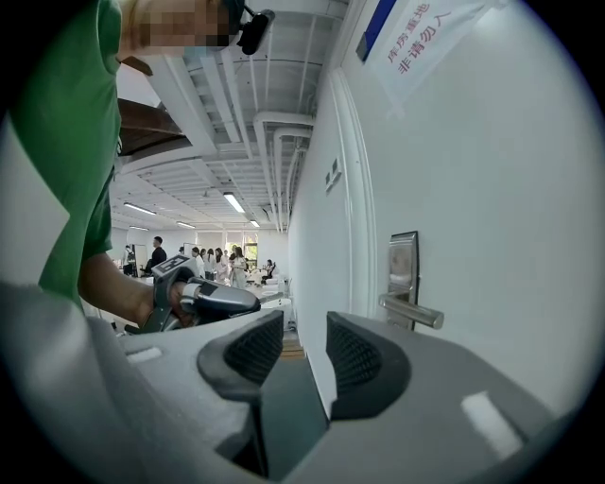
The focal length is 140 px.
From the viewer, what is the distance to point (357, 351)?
0.219 ft

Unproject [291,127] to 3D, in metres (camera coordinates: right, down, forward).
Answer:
(-0.113, -1.001, 1.047)

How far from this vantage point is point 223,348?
5.2 centimetres

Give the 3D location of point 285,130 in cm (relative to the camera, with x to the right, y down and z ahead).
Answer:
(-16.6, -94.6, 103.3)

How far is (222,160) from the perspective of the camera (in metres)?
1.463

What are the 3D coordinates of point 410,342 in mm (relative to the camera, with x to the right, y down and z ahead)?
(53, 50, 53)

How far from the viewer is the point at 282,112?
860 mm

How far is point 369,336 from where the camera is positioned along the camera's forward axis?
0.214ft

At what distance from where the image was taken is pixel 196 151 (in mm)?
1258

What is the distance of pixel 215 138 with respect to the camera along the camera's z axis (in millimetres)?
1261

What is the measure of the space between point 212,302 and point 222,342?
0.100m

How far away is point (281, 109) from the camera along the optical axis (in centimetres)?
102.3

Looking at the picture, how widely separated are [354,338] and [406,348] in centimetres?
2.9

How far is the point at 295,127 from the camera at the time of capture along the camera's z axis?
104.6 cm
